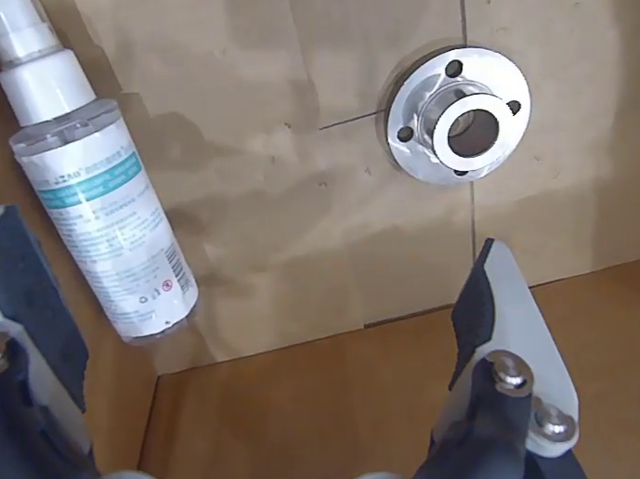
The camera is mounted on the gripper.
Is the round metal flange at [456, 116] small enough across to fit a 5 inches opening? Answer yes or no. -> Yes
